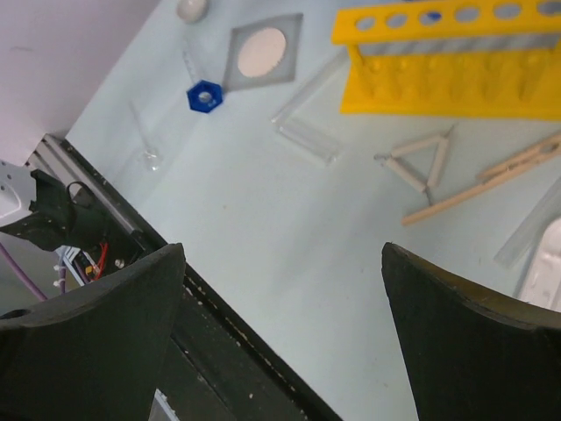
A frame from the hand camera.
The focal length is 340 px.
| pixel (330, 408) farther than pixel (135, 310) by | 25 cm. |
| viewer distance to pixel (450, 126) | 38 cm. |
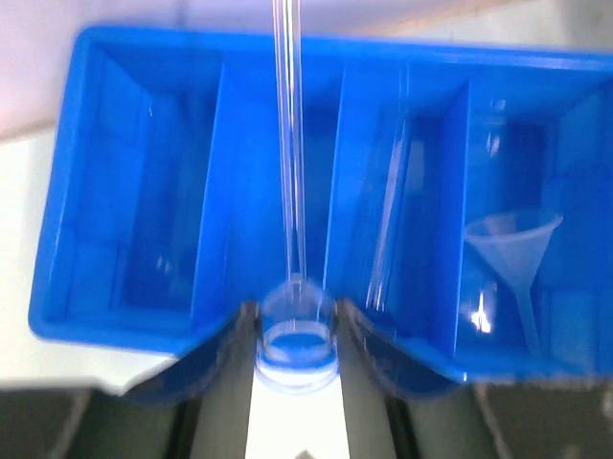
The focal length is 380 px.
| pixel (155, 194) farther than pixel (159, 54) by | 5 cm. |
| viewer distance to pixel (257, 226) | 29 cm. |
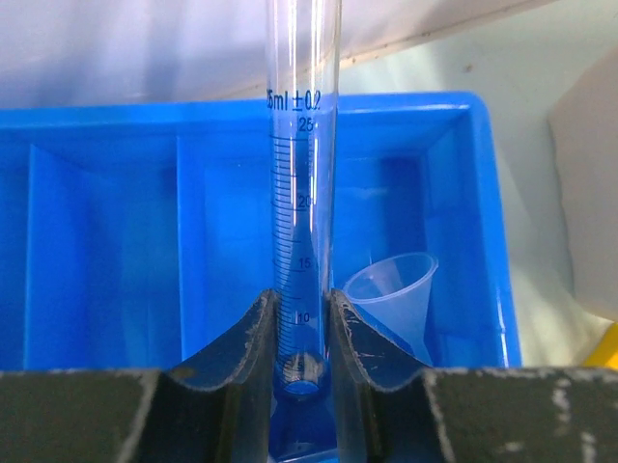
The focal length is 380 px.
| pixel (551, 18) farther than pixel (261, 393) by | 21 cm. |
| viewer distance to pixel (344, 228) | 27 cm. |
